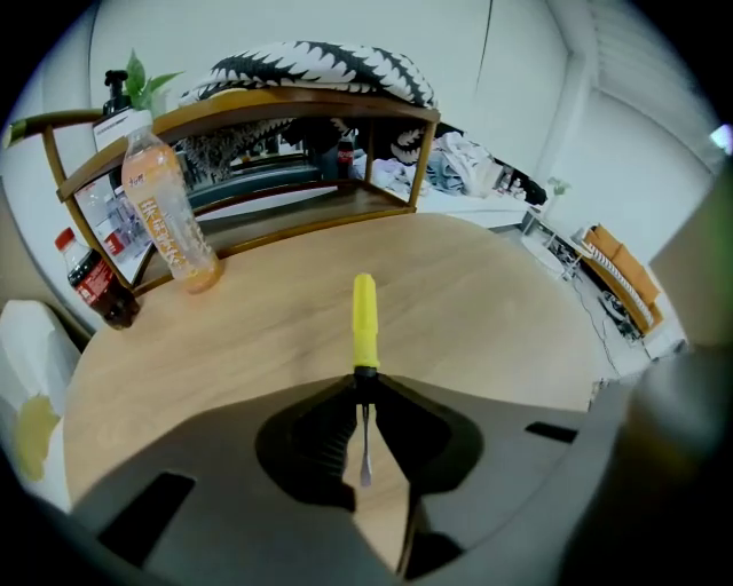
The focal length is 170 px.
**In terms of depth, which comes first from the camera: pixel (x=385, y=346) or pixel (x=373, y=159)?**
Pixel (x=385, y=346).

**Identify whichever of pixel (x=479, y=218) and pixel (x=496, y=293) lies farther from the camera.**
Pixel (x=479, y=218).

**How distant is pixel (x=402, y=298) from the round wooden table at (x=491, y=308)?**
14 cm.

